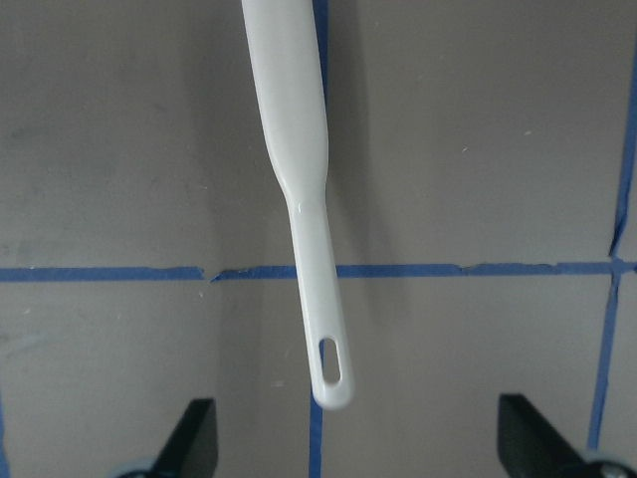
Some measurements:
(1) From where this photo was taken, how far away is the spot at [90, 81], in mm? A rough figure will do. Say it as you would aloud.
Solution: two hundred ninety-seven millimetres
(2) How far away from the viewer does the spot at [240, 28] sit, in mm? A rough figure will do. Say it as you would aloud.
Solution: two hundred ninety-eight millimetres
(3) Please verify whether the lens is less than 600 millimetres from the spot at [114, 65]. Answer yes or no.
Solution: yes
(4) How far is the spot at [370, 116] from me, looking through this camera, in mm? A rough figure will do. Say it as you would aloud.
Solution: three hundred sixteen millimetres
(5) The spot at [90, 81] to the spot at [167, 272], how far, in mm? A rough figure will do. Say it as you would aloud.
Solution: one hundred thirty-six millimetres
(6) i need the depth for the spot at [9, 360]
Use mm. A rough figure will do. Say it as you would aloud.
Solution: three hundred twenty-nine millimetres
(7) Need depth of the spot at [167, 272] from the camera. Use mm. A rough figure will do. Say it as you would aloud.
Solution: three hundred twenty-seven millimetres
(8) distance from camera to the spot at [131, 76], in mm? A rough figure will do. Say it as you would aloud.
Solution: two hundred ninety-nine millimetres
